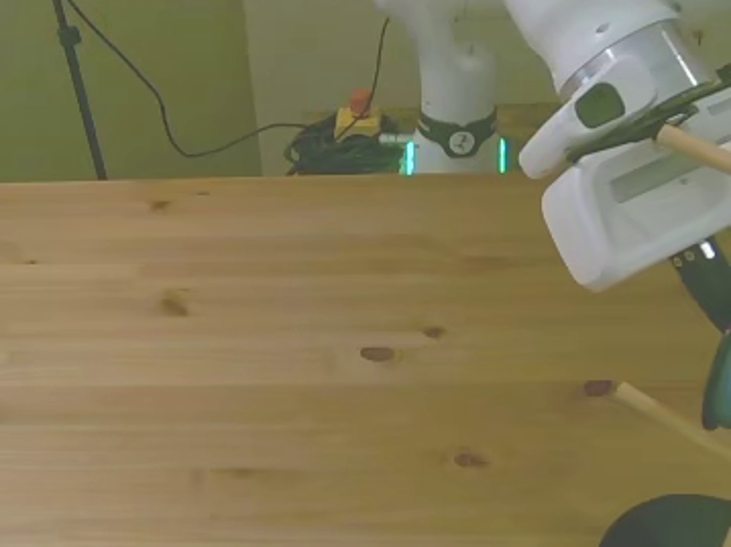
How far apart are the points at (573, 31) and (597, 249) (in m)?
0.142
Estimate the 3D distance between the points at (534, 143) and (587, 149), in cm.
3.5
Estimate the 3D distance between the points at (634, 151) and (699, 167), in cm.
4.4
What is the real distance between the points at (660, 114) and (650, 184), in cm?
4.4
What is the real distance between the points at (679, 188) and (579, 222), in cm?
7.2
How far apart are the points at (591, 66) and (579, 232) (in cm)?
10.7
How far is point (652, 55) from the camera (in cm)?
47.6
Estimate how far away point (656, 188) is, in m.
0.474
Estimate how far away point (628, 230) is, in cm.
46.0
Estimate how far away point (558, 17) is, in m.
0.502
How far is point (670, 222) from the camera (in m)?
0.467
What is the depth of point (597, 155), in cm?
46.5
